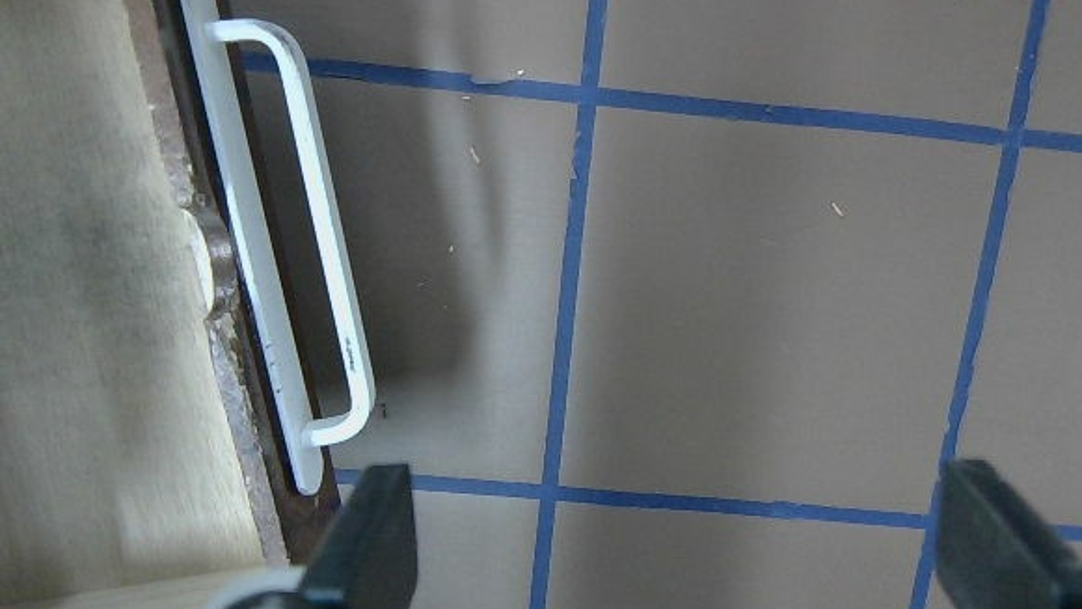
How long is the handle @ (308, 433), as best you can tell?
Around 17.1 centimeters

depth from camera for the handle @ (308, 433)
Around 35.1 centimeters

